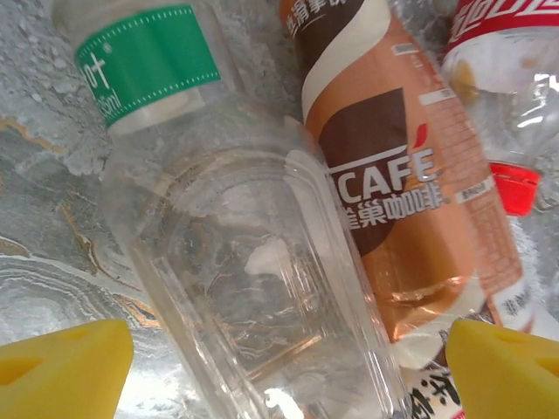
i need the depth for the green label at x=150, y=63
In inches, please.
3.1
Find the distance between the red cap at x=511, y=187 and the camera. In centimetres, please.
13.0
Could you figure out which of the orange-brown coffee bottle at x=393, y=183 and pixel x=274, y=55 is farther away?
pixel x=274, y=55
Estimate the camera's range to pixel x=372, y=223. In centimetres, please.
10.5
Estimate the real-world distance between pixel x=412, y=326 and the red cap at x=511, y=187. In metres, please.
0.068
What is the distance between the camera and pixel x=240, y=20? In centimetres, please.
13.0
